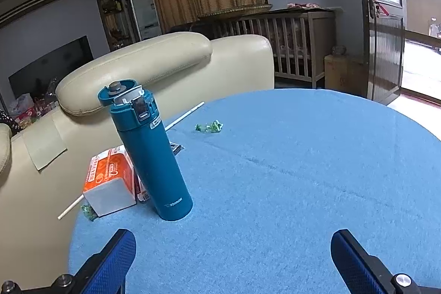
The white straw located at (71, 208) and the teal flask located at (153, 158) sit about 31.3 cm from each other.
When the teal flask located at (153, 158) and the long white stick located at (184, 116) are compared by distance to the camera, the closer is the teal flask.
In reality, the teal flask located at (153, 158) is 6.1 cm wide.
